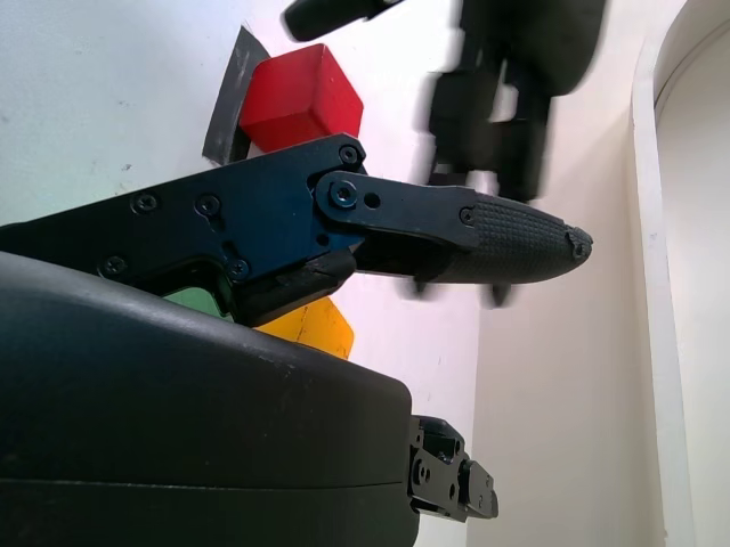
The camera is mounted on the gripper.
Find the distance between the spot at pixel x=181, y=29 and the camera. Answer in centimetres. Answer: From where the picture was taken, the spot at pixel x=181, y=29 is about 20.2 cm away.
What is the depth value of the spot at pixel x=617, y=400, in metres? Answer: In camera coordinates, the spot at pixel x=617, y=400 has a depth of 0.670 m.
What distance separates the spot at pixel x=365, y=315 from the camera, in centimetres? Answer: From the lens, the spot at pixel x=365, y=315 is about 37.8 cm away.
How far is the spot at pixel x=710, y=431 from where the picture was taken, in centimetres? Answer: The distance between the lens and the spot at pixel x=710, y=431 is 63.0 cm.
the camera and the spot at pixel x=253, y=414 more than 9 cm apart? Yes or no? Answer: No
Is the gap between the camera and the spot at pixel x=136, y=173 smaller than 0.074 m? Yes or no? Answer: No
